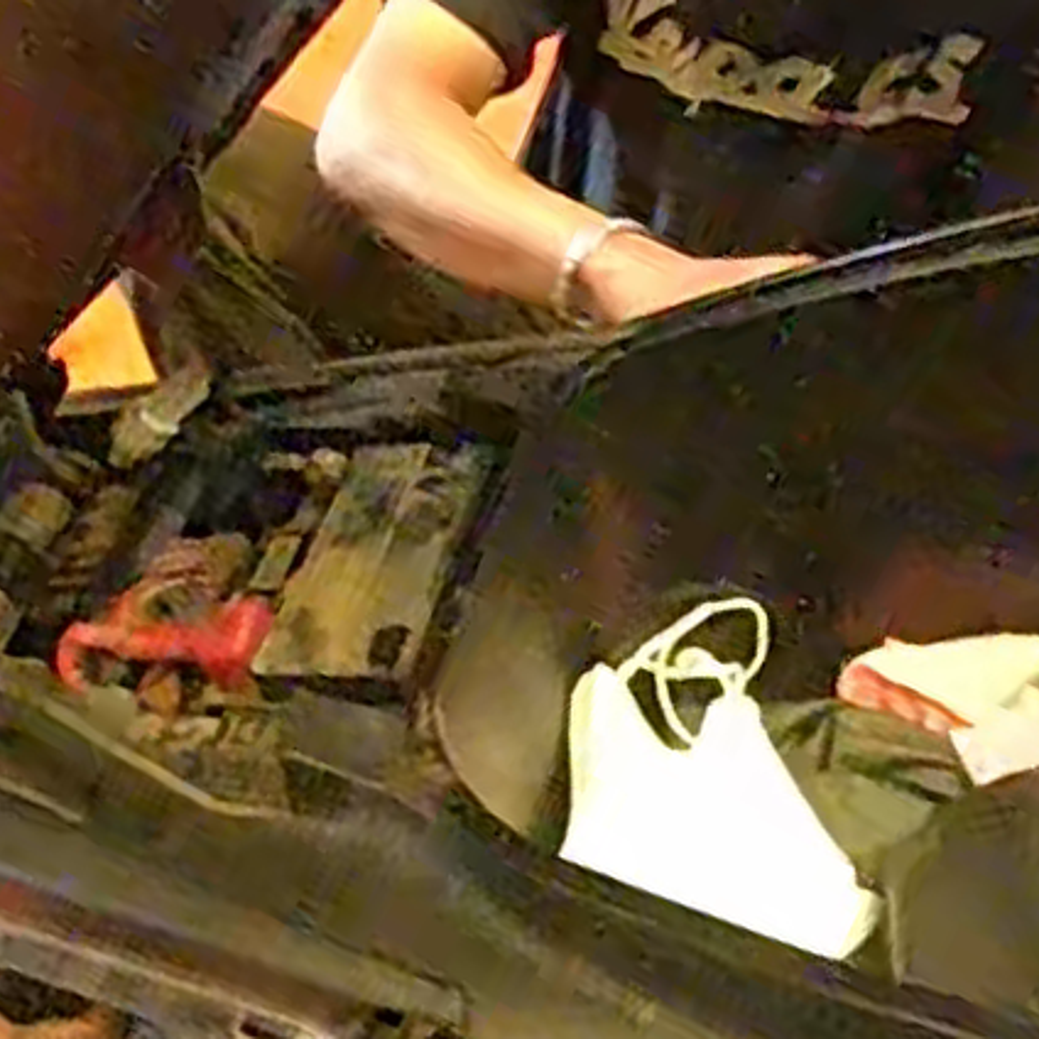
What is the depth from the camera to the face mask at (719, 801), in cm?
54.2
